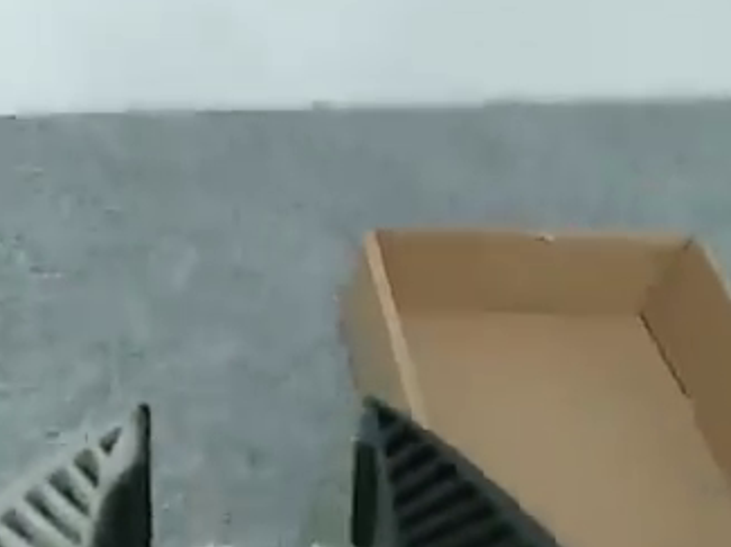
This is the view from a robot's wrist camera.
From the look of it, the surface at (246, 325) is 393 millimetres from the camera.
Measured from the camera, the surface at (565, 262) is 415 millimetres away.
The surface at (565, 262) and the surface at (653, 305) are 47 millimetres apart.
The surface at (55, 365) lies at roughly 362 millimetres from the camera.
In this image, the depth of the surface at (565, 467) is roughly 385 millimetres.
